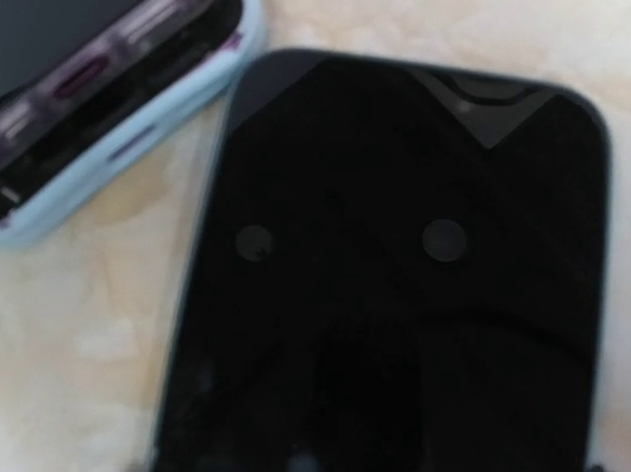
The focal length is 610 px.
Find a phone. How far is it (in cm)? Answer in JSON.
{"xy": [389, 315], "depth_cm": 9.8}
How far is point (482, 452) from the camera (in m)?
0.091
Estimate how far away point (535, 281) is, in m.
0.099
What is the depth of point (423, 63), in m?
0.111
